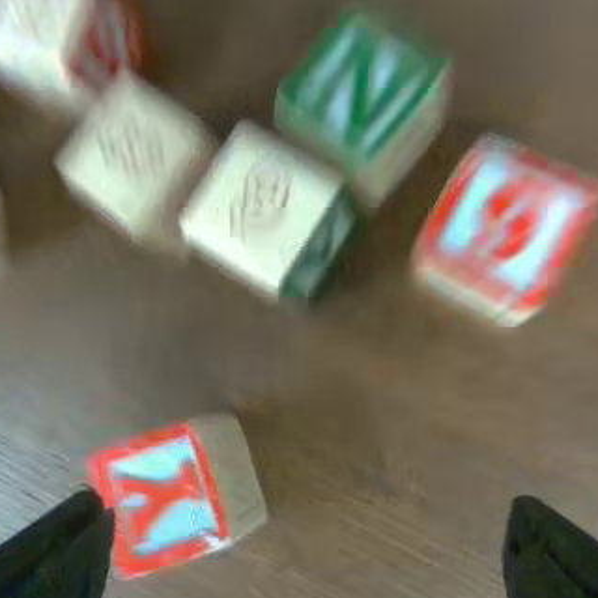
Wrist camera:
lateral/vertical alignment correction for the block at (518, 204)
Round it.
right 5cm; up 3cm
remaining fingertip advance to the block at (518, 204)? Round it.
7cm
